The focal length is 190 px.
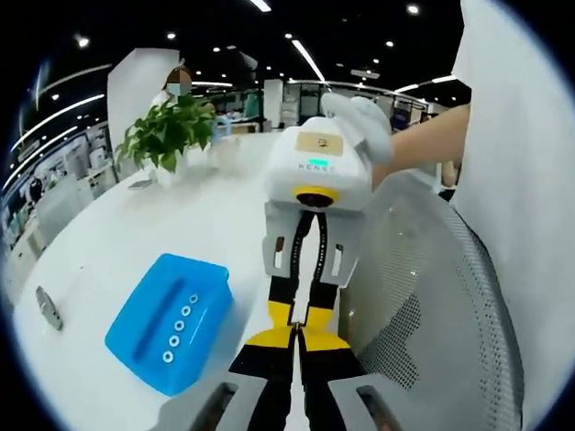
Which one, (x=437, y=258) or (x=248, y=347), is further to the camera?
(x=437, y=258)

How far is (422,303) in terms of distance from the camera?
157mm

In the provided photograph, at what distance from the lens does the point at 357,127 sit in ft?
0.31

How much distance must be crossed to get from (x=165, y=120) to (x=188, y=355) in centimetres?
61.3

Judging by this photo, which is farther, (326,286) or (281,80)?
(281,80)

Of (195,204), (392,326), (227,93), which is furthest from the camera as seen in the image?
(227,93)

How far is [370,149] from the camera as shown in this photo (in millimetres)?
97

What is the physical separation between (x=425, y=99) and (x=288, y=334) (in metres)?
5.86

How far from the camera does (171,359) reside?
0.15m

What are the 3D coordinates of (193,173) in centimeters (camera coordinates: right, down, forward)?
(-37.8, -17.4, 70.7)

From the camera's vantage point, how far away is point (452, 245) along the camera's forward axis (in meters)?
0.15

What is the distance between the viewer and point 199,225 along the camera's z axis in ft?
1.31

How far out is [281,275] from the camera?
0.504 ft

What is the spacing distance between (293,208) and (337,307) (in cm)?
15.9

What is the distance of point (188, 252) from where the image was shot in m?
0.32

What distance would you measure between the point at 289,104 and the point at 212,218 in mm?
5435

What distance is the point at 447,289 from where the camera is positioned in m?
0.13

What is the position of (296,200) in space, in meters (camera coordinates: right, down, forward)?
(0.005, -0.009, 0.113)

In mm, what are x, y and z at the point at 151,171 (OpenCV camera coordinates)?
(-585, -205, 671)

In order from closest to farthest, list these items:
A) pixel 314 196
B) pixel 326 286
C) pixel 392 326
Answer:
pixel 314 196
pixel 326 286
pixel 392 326

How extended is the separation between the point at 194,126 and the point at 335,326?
662mm

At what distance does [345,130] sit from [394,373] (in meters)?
0.23

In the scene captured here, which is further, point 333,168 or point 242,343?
point 242,343
